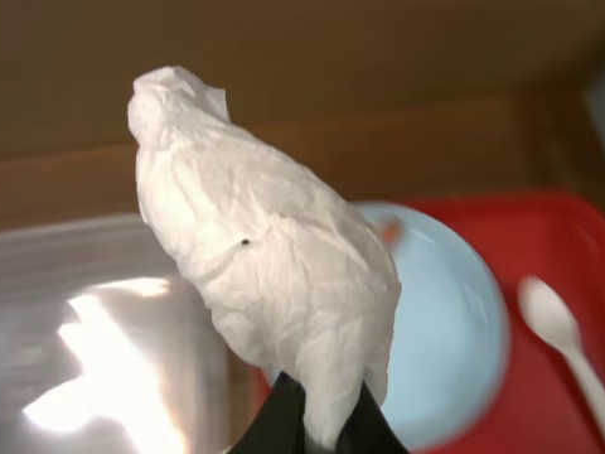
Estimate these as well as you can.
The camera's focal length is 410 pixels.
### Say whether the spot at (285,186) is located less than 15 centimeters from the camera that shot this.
Yes

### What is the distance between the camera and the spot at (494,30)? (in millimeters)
~325 millimeters

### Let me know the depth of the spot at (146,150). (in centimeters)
~8.1 centimeters

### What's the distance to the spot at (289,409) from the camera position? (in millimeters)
~67 millimeters

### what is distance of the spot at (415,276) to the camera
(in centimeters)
~34.0 centimeters

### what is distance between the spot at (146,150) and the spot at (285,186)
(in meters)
~0.030 meters

